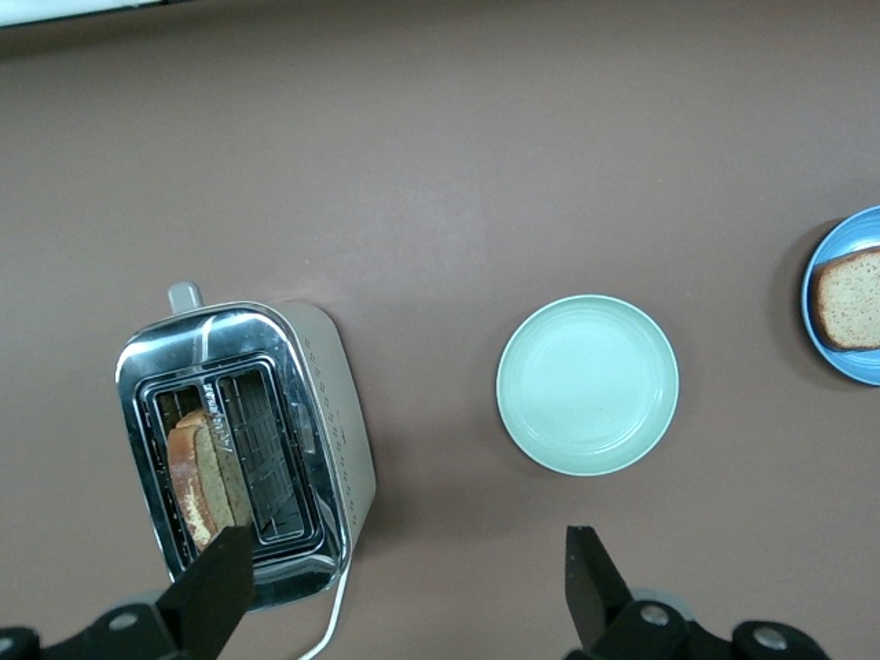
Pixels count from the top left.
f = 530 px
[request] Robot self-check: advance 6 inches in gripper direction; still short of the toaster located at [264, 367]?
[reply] yes
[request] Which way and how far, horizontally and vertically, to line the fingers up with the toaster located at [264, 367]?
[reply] left: 5.1 inches, up: 0.6 inches
